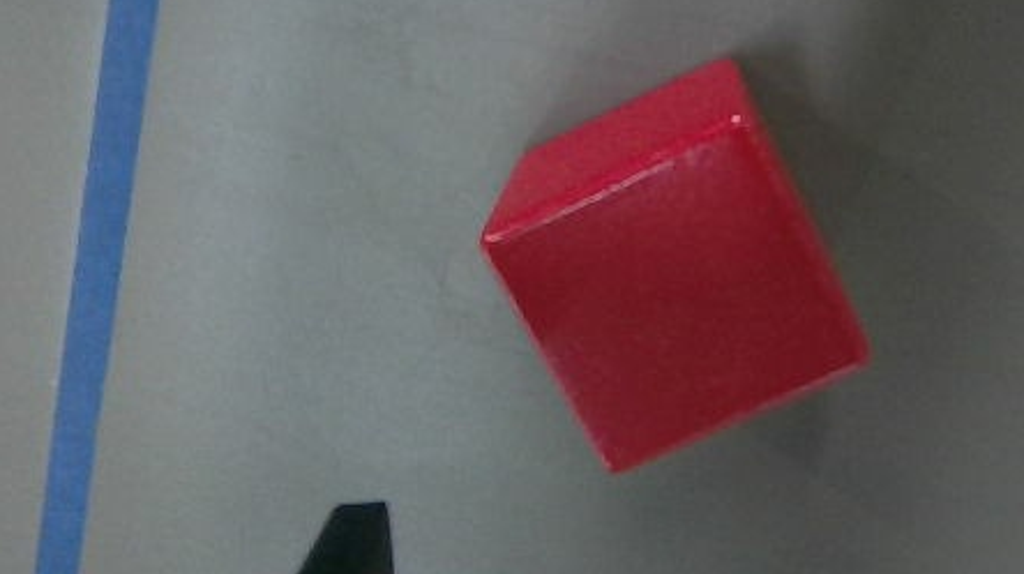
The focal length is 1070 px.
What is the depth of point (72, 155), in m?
0.223
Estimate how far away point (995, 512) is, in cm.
23.6
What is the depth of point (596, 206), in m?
0.170
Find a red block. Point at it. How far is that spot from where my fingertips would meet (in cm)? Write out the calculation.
Where the fingertips would meet: at (709, 521), depth ≈ 16.0 cm
Red block: at (653, 247), depth ≈ 17.1 cm
Ahead = object depth − fingertip depth = 17.1 − 16.0 = 1.1 cm
Right of the fingertips ≈ -0.8 cm
Down from the fingertips ≈ -4.0 cm
Total distance = √(ahead² + right² + down²) = √(1.1² + (-0.8)² + (-4.0)²) = 4.2 cm
